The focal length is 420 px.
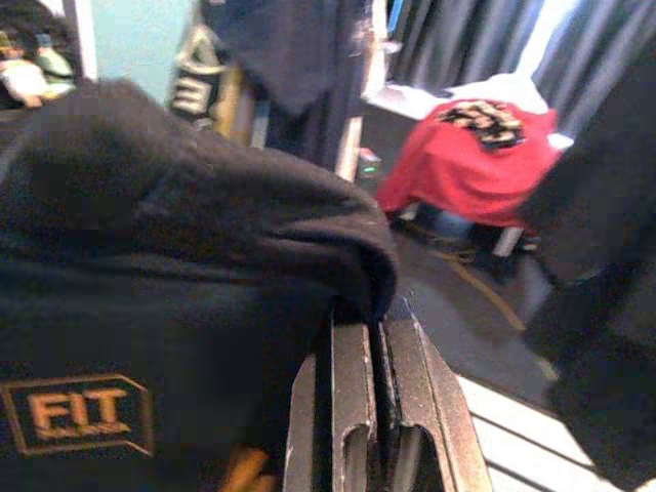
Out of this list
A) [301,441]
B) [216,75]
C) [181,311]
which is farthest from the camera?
[216,75]

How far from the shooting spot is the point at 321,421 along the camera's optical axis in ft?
0.212

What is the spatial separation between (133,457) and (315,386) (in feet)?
0.229

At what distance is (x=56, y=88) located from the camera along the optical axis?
1010 mm

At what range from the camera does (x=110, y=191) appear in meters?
0.071

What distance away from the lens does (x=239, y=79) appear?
16.44 inches

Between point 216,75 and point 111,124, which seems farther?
point 216,75

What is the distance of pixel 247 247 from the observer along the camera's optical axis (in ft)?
0.254

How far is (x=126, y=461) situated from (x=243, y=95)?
377mm

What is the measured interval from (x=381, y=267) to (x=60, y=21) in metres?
1.303

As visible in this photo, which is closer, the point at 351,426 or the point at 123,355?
the point at 351,426

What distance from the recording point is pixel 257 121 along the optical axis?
1.454 feet

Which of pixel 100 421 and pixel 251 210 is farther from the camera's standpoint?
pixel 100 421

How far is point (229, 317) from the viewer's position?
9.0cm

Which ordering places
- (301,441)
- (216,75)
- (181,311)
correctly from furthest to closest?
(216,75) → (181,311) → (301,441)

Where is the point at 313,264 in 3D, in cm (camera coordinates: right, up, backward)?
(-0.2, -0.5, -7.9)

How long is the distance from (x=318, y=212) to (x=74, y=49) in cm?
127.1

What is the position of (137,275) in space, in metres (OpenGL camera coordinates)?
(-0.038, -0.007, -0.085)

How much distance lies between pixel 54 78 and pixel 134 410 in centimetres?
117.1

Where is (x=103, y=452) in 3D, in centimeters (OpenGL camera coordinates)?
(-5.8, -5.5, -10.8)

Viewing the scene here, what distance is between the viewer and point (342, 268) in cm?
7.9

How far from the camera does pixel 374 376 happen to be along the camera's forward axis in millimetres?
71

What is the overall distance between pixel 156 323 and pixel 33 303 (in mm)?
24
